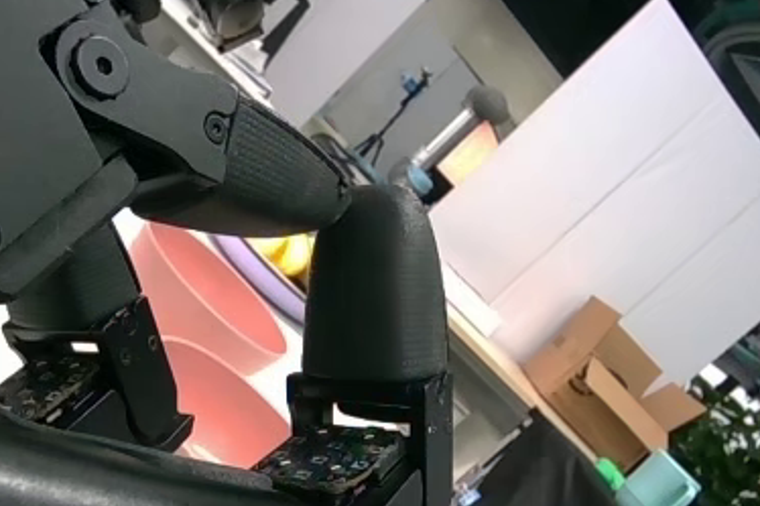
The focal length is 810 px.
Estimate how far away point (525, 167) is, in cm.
209.8
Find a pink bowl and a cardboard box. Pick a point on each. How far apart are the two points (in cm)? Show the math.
Pink bowl: pixel (202, 372), depth ≈ 37.7 cm
Cardboard box: pixel (594, 376), depth ≈ 201.3 cm
Difference across the image ≈ 70.7 cm
Depth difference = 201.3 - 37.7 = 163.6 cm
Distance = √(difference across the image² + depth difference²) = √(70.7² + 163.6²) = 178.2 cm
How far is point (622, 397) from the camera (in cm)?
203.2
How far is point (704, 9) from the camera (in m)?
4.223
